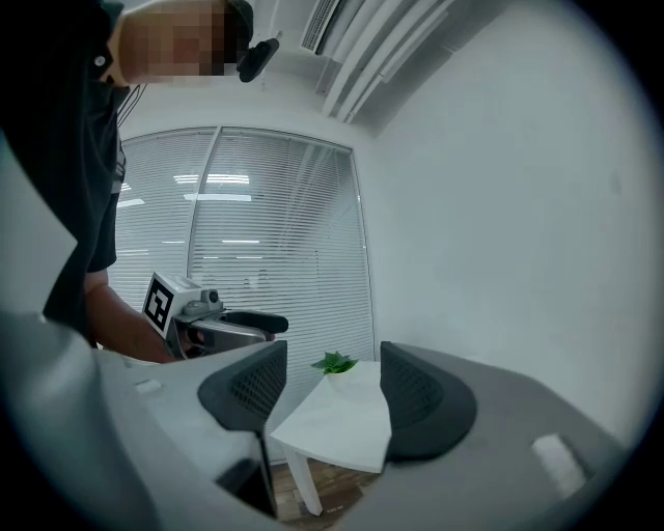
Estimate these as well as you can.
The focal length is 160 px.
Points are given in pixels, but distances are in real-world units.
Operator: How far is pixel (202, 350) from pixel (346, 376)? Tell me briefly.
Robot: About 57.8 centimeters apart.
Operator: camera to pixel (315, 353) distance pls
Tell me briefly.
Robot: Approximately 84.0 centimeters.
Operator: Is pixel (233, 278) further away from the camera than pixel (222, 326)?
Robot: yes
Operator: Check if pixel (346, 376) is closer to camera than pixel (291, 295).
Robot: yes
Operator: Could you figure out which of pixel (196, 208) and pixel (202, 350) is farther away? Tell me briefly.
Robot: Pixel (196, 208) is further.
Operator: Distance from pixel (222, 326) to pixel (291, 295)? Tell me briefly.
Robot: My estimate is 71.5 centimeters.
